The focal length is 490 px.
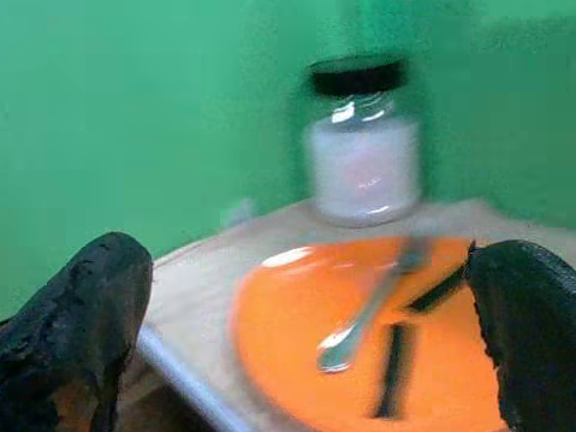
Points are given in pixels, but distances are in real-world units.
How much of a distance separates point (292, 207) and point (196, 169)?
11.7cm

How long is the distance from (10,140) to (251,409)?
0.281 meters

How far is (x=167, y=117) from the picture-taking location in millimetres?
444

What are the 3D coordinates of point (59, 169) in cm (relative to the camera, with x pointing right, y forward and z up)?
(-19.2, 40.6, 3.9)

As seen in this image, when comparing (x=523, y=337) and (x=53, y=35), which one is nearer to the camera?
(x=523, y=337)

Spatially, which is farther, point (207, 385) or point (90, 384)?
point (207, 385)

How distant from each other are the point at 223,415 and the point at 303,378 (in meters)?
0.053

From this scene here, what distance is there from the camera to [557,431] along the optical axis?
2.87 inches

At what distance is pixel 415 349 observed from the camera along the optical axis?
30.0 centimetres

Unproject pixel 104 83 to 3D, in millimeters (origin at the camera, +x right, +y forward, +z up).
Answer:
(-155, 408, 111)

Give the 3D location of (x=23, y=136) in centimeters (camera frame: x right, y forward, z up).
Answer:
(-21.2, 38.5, 6.4)

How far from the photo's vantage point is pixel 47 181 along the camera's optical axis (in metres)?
0.403

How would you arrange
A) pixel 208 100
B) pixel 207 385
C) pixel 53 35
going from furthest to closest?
pixel 208 100, pixel 53 35, pixel 207 385

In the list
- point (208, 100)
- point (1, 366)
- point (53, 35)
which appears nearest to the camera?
point (1, 366)

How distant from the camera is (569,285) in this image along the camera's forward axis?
7.5 centimetres

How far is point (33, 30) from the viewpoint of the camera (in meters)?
0.372

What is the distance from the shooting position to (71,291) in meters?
0.072

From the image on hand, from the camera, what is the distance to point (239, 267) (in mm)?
437

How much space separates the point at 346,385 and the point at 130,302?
221mm

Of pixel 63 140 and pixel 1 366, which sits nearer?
pixel 1 366

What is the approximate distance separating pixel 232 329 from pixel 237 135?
0.218 meters

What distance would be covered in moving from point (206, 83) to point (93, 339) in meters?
0.413

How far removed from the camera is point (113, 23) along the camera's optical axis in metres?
0.402
